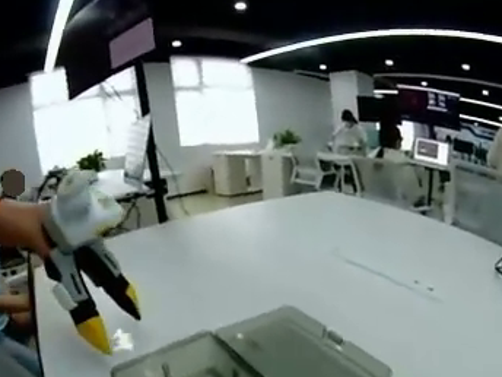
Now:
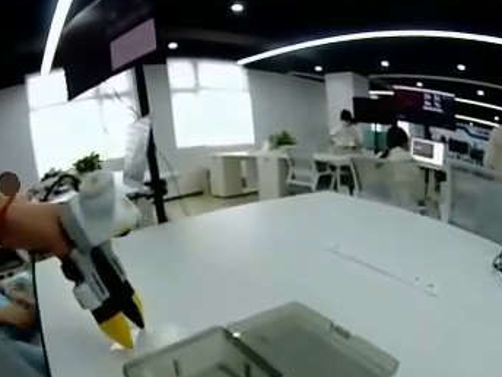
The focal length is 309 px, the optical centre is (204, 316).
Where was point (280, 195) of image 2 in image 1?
[284, 194]
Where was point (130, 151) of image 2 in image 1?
[132, 149]
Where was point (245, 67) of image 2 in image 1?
[249, 66]
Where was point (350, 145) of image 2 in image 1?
[355, 145]
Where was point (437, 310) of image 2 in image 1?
[435, 315]
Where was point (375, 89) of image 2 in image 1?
[380, 88]
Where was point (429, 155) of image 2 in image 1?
[434, 155]
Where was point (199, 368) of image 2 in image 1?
[188, 373]
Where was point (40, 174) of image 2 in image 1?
[44, 172]
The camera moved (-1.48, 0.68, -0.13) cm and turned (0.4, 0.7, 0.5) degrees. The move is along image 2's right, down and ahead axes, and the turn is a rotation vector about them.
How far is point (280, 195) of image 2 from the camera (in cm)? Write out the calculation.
Match in image 1: (284, 194)
Lens distortion: too large to triangulate
Depth by eye ≈ 362.9 cm
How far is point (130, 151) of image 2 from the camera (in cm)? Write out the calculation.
Match in image 1: (132, 149)
Lens distortion: too large to triangulate
Depth by eye ≈ 97.9 cm
